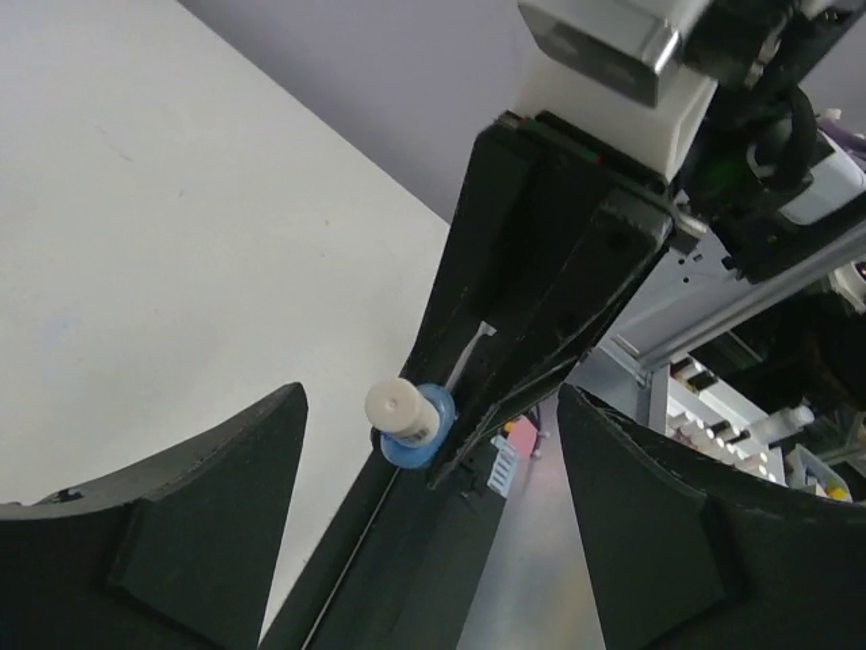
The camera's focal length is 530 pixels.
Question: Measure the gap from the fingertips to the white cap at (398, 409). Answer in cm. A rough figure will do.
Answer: 1 cm

